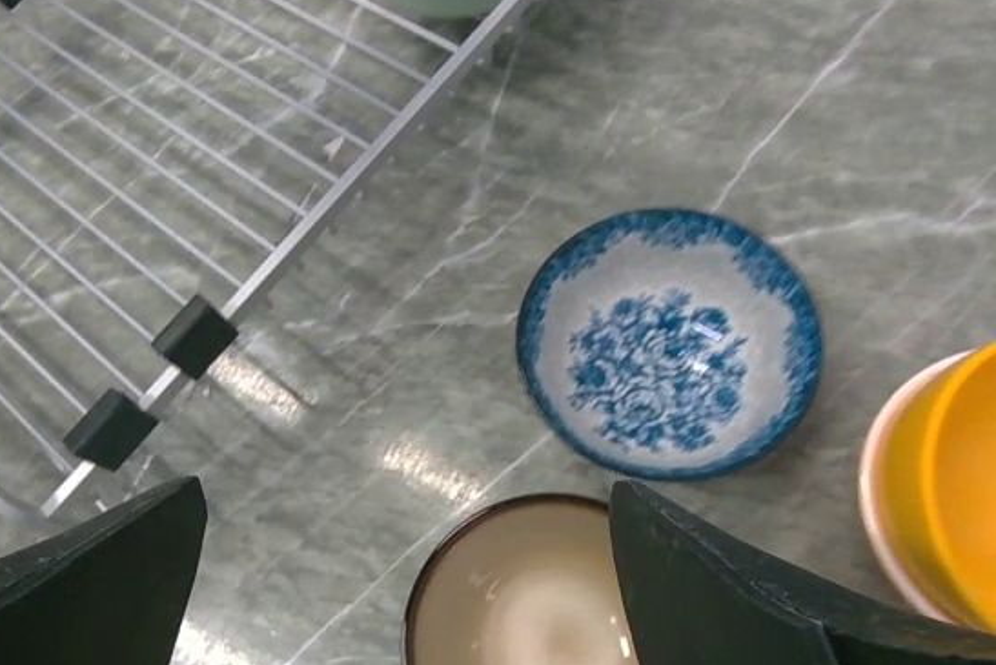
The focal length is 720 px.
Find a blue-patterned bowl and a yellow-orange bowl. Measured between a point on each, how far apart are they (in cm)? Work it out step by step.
Blue-patterned bowl: pixel (670, 337), depth ≈ 33.2 cm
Yellow-orange bowl: pixel (956, 565), depth ≈ 22.1 cm
Gap across the image ≈ 9.7 cm
Depth gap = 33.2 − 22.1 = 11.1 cm
Straight-line distance = √(gap across the image² + depth gap²) = √(9.7² + 11.1²) = 14.7 cm
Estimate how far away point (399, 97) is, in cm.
41.9
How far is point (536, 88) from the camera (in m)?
0.403
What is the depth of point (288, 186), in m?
0.415
